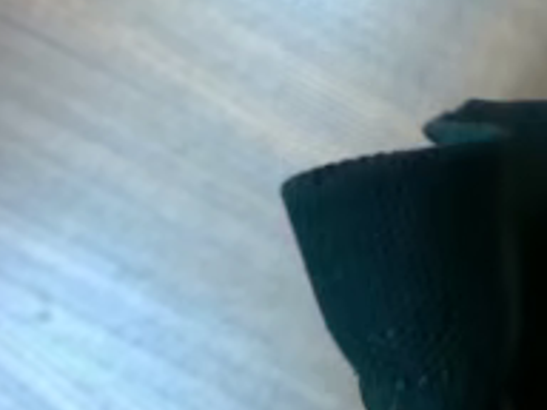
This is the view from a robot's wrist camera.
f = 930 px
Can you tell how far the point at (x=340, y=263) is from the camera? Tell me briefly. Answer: Around 0.098 m.
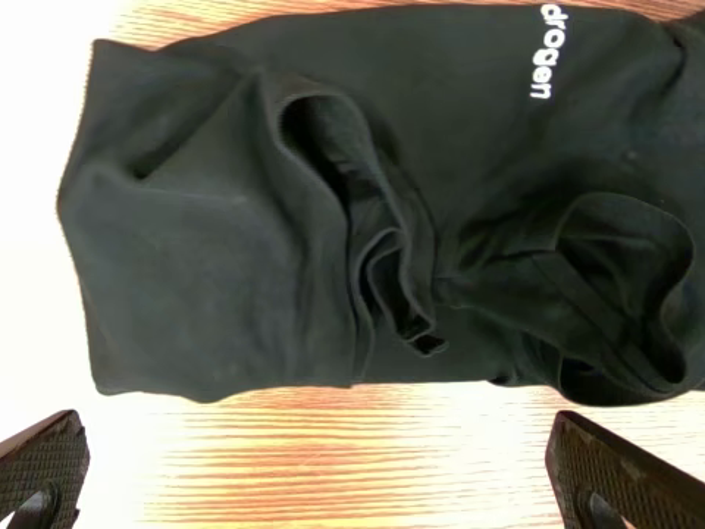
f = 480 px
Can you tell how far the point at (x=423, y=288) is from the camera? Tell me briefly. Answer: Around 0.272 m.
